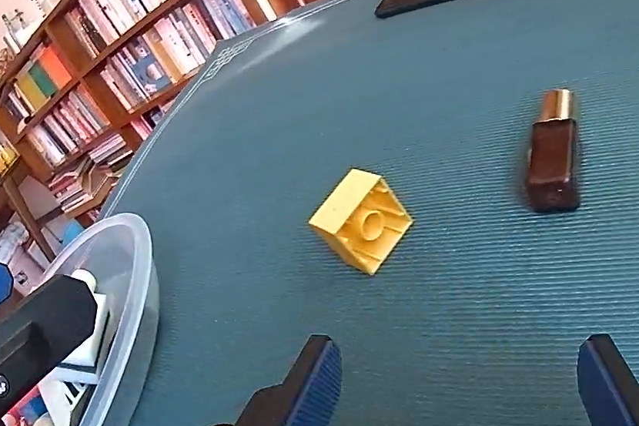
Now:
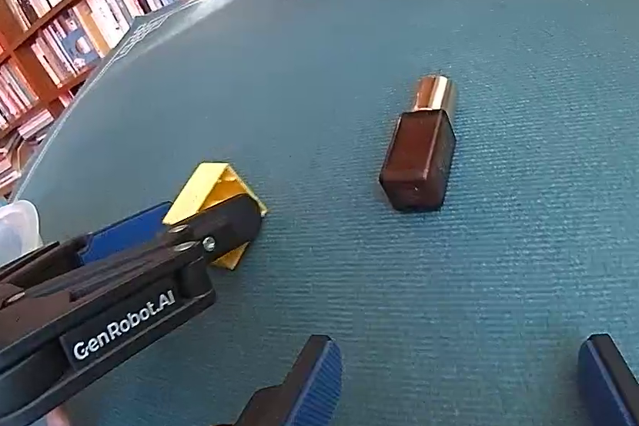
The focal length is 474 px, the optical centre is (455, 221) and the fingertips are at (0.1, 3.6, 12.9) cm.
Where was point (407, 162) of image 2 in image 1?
[548, 167]
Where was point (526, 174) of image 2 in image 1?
out of view
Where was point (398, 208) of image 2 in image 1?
[538, 210]
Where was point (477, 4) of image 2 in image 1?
[576, 20]
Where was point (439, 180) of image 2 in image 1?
[575, 184]
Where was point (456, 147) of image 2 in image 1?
[584, 153]
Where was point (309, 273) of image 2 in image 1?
[454, 273]
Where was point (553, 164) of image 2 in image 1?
out of view
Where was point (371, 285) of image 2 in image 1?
[519, 281]
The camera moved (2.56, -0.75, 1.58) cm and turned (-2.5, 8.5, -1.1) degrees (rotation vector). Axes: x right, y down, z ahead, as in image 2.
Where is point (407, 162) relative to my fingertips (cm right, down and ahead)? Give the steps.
Match in image 1: (548, 167)
Lens distortion: small
With the camera's turn undone = (548, 167) rotated by (2.5, -8.5, 1.1) degrees = (478, 148)
Shift in x = 478 - 407 = 71 px
Pixels from centre = 478 - 455 = 23 px
Depth = (focal length * move right - pixels from centre * move ahead) / shift = (474 * 2.56 - 23 * 1.58) / 71 = (1213.44 - 36.34) / 71 = 1177.1 / 71 = 16.6 cm
Right of the camera = (x - centre x) * depth / focal length = (407 - 455) * 16.6 / 474 = -1.7 cm
Down from the camera = (y - centre y) * depth / focal length = (162 - 221) * 16.6 / 474 = -2.1 cm
From the fingertips = (right, down, depth) - fingertips = (-1.7, -2.1, 16.6) - (0.1, 3.6, 12.9) = (-1.8, -5.7, 3.7) cm
Would the fingertips close on that exact spot? no
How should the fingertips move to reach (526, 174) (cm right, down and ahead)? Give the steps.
Match in image 1: out of view, so can't triangulate
Depth: about 17.0 cm
Right of the camera = (x - centre x) * depth / focal length = (526 - 455) * 17.0 / 474 = 2.5 cm
Down from the camera = (y - centre y) * depth / focal length = (174 - 221) * 17.0 / 474 = -1.7 cm
From the fingertips = (right, down, depth) - fingertips = (2.5, -1.7, 17.0) - (0.1, 3.6, 12.9) = (2.4, -5.3, 4.1) cm
Would the fingertips close on that exact spot? no
